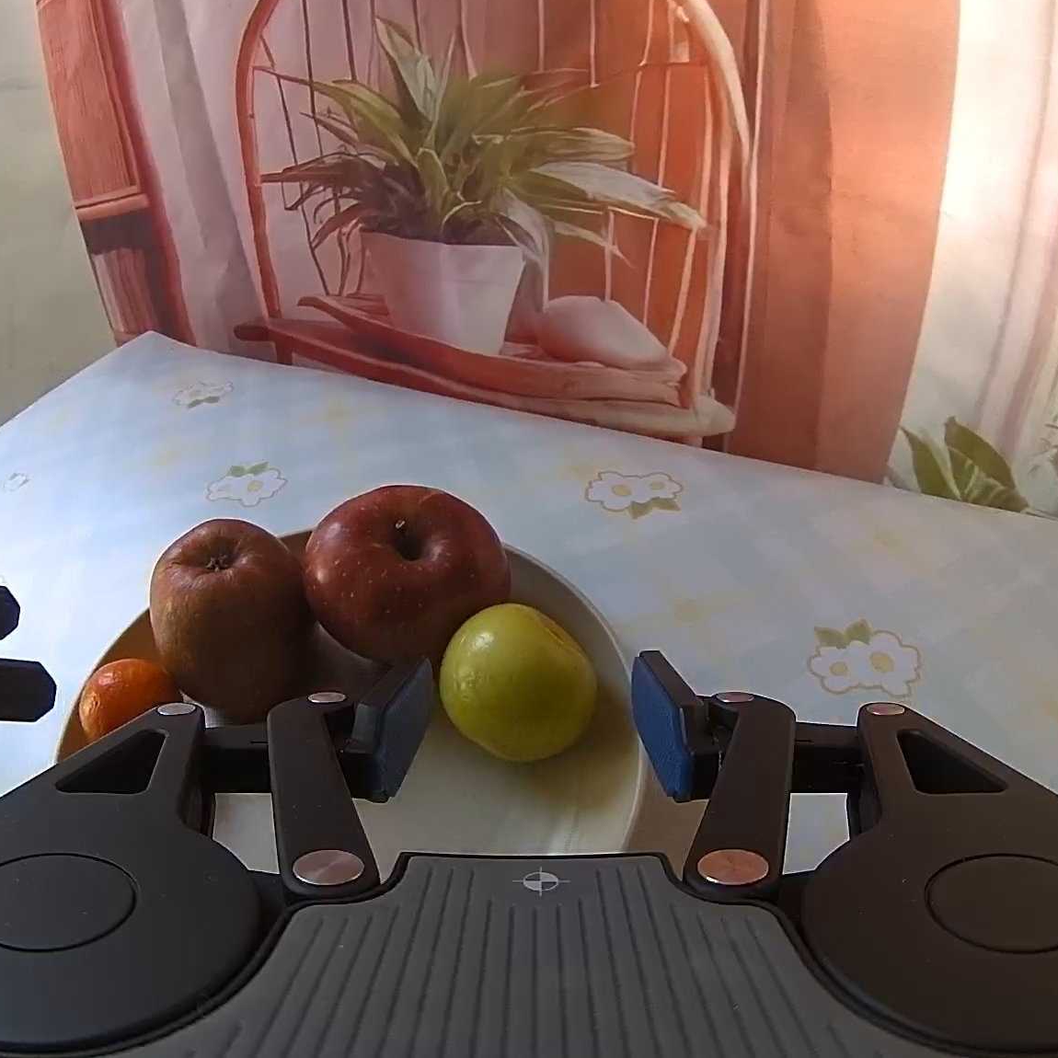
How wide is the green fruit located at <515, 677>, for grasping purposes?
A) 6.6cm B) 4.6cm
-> B
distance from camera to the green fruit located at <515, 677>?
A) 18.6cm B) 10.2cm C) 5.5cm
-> A
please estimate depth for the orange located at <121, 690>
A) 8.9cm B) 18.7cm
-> B
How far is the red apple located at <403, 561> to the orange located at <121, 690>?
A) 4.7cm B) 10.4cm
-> B
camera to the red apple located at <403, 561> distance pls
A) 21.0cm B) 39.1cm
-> A
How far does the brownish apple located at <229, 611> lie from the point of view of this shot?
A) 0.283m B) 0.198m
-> B
